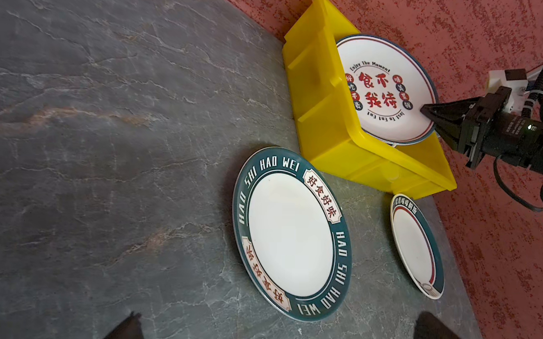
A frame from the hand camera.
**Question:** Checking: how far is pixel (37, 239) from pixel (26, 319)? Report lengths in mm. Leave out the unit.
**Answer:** 43

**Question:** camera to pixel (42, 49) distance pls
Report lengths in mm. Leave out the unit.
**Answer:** 223

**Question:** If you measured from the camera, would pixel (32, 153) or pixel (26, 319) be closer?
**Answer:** pixel (26, 319)

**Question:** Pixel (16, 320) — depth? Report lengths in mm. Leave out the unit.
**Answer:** 156

